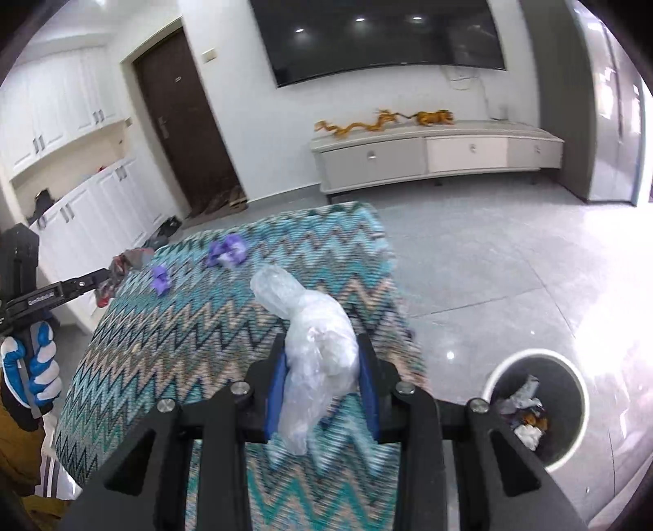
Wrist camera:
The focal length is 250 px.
<question>Please identify which of pixel (334, 72) and the tiled floor at (489, 265) is nearest the camera.</question>
<answer>the tiled floor at (489, 265)</answer>
<question>What's the depth of pixel (198, 90) in this frame?</question>
<answer>about 1.605 meters</answer>
<question>Which is the far one, pixel (383, 210) or pixel (138, 407)?</question>
<answer>pixel (383, 210)</answer>
<question>If I'm looking through this camera, how far away is pixel (396, 422)?</question>
<answer>about 0.065 meters</answer>
